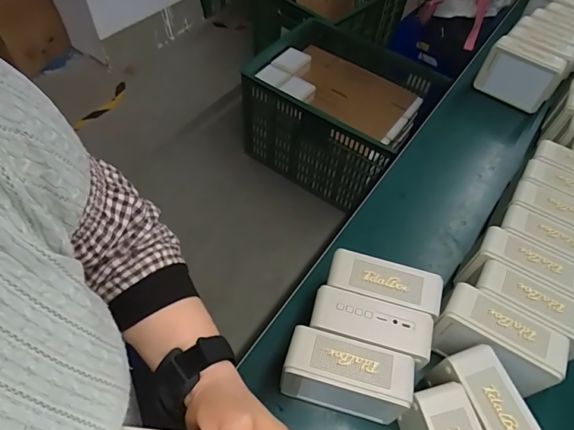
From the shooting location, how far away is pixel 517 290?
1.628ft

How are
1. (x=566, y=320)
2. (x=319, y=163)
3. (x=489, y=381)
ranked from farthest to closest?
(x=319, y=163)
(x=566, y=320)
(x=489, y=381)

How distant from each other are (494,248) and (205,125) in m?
1.681

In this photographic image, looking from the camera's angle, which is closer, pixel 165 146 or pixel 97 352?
pixel 97 352

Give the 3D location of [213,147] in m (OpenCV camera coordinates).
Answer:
(-0.353, -0.325, 1.965)

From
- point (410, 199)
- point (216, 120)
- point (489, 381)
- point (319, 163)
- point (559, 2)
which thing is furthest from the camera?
point (216, 120)

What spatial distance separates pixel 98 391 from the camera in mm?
249

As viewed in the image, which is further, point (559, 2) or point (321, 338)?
point (559, 2)

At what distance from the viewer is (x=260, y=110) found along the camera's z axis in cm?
154.6

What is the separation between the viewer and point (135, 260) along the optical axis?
345 millimetres

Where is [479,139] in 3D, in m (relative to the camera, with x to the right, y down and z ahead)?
(0.387, -0.152, 0.812)

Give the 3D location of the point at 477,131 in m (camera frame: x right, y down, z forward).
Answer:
(0.388, -0.170, 0.825)

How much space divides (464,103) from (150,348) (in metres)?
0.820

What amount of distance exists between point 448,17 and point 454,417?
1.438 metres

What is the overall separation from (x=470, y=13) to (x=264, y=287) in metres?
1.205

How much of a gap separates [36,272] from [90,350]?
62 millimetres

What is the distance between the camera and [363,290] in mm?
490

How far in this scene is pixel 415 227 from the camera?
681mm

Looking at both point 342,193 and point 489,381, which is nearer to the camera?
point 489,381

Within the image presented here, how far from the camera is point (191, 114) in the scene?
6.676 ft

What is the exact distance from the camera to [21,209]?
21.5 centimetres

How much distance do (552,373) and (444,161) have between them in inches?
16.86

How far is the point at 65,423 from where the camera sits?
0.227 meters
